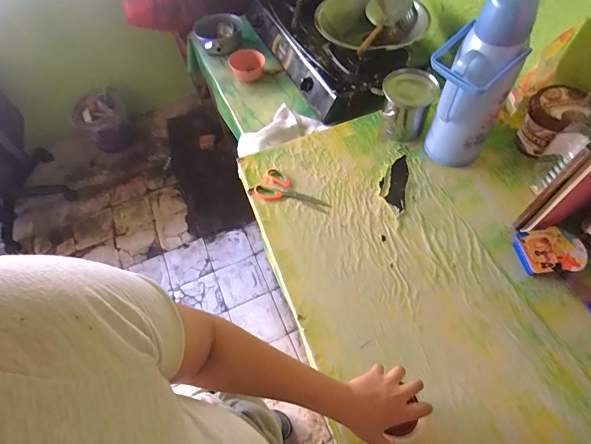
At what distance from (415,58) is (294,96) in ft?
1.540

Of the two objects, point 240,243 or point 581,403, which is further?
point 240,243

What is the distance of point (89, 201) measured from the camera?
197.6 centimetres

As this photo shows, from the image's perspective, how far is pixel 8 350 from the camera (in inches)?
5.07

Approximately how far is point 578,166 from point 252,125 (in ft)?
2.843

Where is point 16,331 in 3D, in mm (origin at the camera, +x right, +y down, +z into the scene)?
(-109, 43, 133)

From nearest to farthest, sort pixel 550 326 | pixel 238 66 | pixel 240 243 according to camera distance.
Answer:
pixel 550 326, pixel 238 66, pixel 240 243

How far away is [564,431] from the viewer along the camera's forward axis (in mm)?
591

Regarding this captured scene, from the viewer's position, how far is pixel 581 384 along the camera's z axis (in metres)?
0.616

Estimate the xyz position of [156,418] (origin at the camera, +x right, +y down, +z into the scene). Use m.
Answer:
(-0.071, 0.100, 0.173)

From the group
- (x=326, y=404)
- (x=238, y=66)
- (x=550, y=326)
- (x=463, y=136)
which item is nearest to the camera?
(x=326, y=404)

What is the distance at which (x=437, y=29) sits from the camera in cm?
117.8

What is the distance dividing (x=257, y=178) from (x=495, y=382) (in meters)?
0.690

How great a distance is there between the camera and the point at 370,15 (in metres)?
1.126

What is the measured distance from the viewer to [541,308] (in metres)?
0.694

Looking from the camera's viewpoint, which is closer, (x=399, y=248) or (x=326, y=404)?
(x=326, y=404)

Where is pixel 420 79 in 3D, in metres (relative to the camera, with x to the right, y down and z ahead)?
(0.316, -0.362, 0.862)

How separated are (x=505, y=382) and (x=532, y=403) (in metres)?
0.050

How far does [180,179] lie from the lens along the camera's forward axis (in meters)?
2.117

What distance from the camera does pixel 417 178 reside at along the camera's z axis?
2.896 ft

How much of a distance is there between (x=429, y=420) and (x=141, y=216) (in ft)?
5.436

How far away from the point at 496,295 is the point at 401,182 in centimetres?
33.4

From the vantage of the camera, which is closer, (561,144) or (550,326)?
(550,326)
